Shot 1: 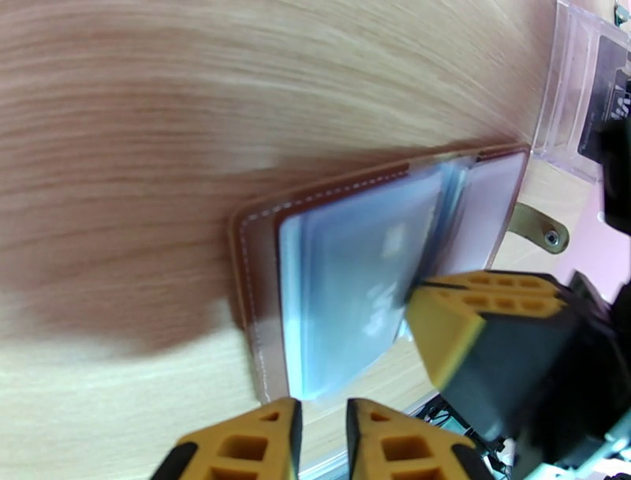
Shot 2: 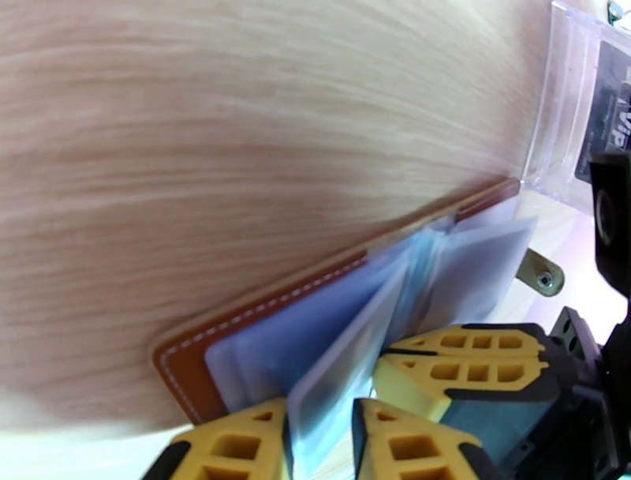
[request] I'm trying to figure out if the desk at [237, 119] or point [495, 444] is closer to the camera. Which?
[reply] The desk at [237, 119]
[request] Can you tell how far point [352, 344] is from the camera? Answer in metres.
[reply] 0.088 m
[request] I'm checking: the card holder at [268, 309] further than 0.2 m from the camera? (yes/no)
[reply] No
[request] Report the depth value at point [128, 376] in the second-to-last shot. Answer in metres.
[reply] 0.085 m
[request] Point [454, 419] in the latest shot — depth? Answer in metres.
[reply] 0.087 m
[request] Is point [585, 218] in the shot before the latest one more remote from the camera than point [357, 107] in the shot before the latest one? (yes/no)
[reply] Yes
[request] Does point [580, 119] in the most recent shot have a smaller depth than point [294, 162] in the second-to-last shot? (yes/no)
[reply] No
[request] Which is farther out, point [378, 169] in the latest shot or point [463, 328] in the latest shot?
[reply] Point [463, 328] in the latest shot
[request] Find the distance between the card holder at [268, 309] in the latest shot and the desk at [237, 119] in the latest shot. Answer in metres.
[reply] 0.043 m
